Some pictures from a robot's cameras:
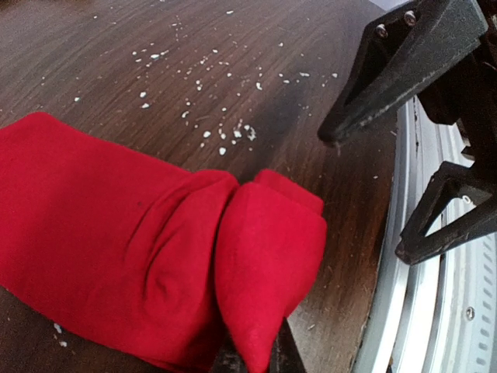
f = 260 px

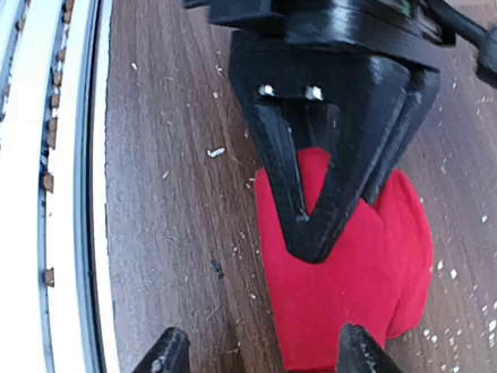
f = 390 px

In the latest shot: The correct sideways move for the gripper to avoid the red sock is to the left.
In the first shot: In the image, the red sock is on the left.
